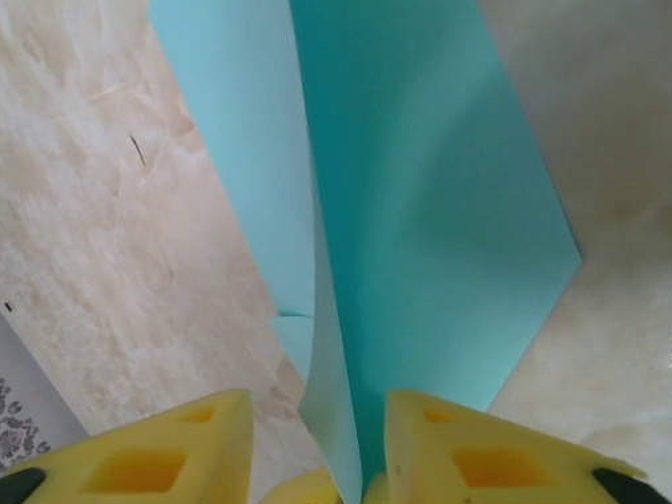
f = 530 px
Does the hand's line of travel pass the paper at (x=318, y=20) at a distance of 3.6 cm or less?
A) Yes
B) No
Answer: B
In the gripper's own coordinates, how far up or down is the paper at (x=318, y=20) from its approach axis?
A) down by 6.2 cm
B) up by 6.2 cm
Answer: B
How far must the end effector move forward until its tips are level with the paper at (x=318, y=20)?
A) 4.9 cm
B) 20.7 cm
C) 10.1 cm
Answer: A
